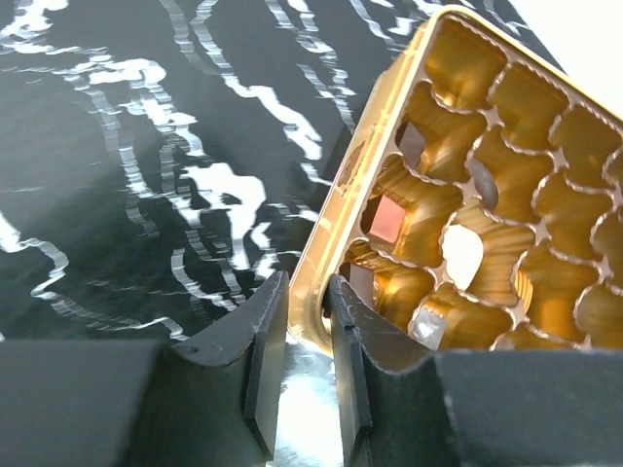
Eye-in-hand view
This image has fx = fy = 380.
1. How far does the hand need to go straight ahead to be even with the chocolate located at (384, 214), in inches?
1.4 in
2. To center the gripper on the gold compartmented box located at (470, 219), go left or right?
Right
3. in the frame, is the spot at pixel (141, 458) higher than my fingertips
No
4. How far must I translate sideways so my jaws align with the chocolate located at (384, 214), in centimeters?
Right: 3.4 cm
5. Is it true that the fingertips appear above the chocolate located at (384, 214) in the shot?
No
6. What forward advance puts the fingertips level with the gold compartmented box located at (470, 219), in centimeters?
5.2 cm
